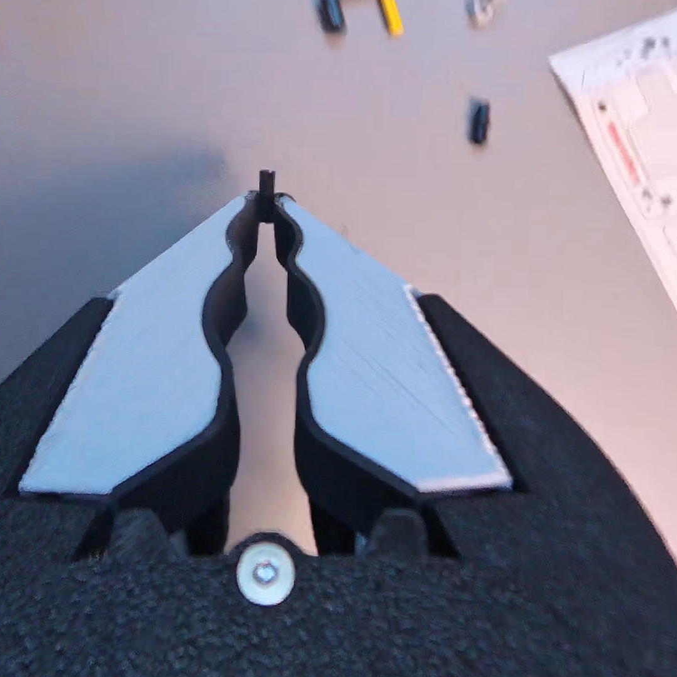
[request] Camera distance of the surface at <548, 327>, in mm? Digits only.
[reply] 193
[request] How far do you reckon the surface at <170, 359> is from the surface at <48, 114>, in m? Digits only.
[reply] 0.13
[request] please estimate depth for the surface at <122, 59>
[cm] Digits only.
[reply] 16
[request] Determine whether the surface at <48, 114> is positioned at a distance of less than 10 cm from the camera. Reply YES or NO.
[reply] NO.
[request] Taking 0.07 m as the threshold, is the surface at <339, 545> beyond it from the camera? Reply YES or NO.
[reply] YES.
